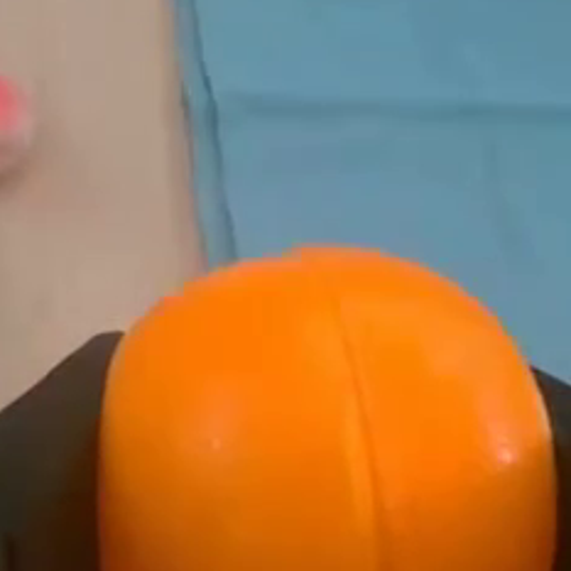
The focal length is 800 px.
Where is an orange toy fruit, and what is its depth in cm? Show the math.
Position in the image: (329, 464)
Opposite edges: (101, 477), (552, 477)
Size in pixels = 552 - 101 = 451 px
Physical size ≈ 4.5 cm
Distance = focal length × physical size / size in pixels = 800 × 4.5 / 451 = 8.0 cm
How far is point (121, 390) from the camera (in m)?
0.08
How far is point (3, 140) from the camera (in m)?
0.25
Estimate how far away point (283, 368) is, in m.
0.08
